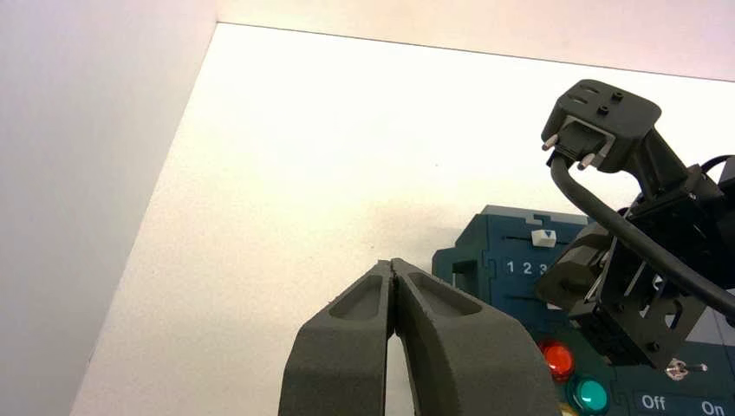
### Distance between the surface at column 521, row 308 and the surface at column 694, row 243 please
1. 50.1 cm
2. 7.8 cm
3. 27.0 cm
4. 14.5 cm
4

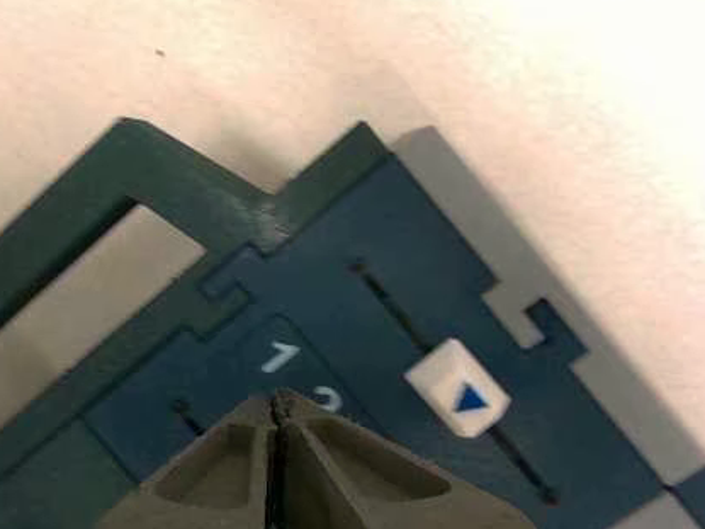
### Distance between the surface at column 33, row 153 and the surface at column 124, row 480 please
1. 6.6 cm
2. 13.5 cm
2

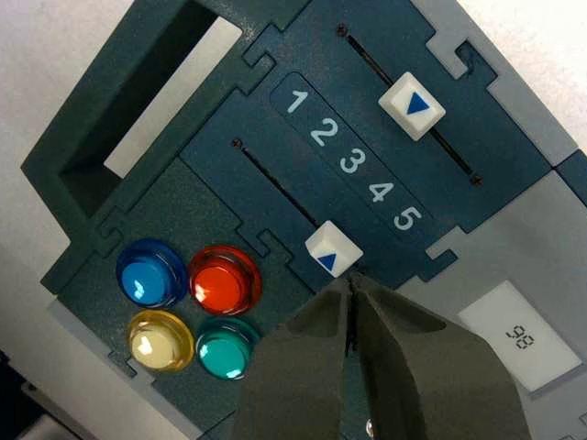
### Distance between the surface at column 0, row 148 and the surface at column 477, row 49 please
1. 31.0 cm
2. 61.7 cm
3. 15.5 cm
1

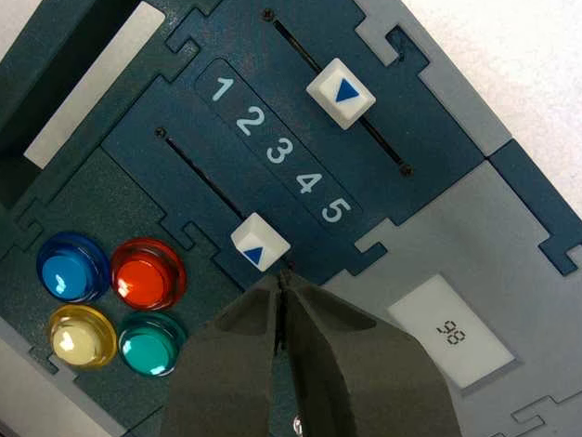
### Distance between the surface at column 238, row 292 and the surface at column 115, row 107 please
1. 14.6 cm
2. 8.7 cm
2

